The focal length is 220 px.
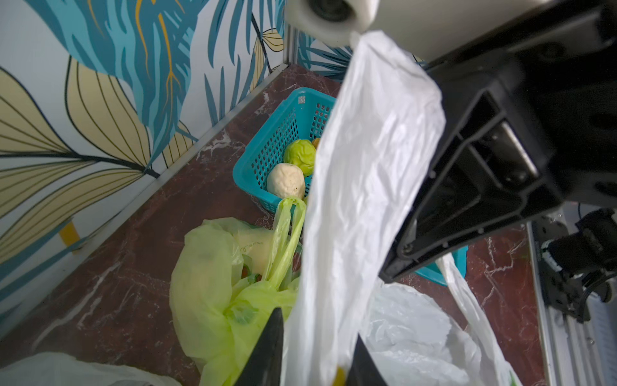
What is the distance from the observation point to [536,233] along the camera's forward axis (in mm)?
468

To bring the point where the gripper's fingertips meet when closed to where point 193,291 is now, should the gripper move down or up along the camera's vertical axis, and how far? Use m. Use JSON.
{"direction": "down", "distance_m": 0.039}

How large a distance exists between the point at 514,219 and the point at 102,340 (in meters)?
0.44

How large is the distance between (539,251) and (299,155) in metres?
0.53

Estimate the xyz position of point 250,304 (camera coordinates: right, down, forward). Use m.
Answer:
(-0.054, 0.100, 0.205)

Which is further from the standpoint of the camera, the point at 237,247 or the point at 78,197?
the point at 78,197

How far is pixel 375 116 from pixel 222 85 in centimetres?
54.1

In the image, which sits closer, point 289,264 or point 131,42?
point 289,264

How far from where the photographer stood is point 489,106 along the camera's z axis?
6.9 centimetres

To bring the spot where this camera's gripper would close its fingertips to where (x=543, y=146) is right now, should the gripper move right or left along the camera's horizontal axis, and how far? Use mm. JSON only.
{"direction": "right", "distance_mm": 82}

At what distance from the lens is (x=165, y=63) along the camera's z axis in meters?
0.37

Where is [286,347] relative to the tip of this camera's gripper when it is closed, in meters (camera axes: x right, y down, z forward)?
(-0.008, 0.002, -0.018)

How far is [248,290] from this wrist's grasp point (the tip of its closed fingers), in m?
0.14

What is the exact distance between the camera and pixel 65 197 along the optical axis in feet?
1.01

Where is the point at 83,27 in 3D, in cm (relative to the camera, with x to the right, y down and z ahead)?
(-26.9, -18.4, 25.9)

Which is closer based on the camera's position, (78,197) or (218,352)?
(218,352)

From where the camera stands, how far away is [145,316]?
0.30 meters

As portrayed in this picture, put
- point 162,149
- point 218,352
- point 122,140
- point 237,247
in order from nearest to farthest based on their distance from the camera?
point 218,352 < point 237,247 < point 122,140 < point 162,149

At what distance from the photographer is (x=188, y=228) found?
0.38m

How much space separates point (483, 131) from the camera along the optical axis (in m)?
0.07

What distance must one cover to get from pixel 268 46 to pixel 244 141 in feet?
1.00

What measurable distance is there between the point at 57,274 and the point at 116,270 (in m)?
0.08

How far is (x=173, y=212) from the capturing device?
386 mm

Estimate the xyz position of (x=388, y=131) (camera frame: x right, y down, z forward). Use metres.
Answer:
(0.024, -0.017, 0.064)

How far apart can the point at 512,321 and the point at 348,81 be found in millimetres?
515

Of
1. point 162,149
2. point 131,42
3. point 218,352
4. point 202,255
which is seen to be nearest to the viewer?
point 218,352

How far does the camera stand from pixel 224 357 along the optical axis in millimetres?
198
